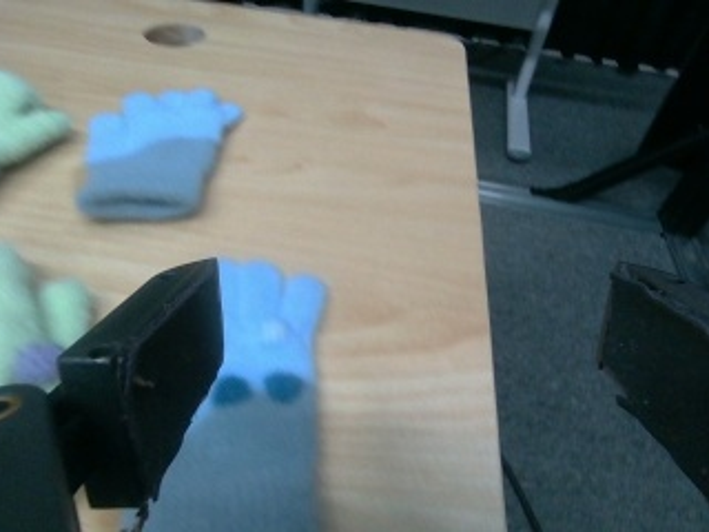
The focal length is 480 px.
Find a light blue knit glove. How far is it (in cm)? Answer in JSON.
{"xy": [153, 149], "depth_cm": 26.4}
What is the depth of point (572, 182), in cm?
129.7
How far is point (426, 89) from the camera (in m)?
0.378
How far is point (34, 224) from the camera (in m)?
0.236
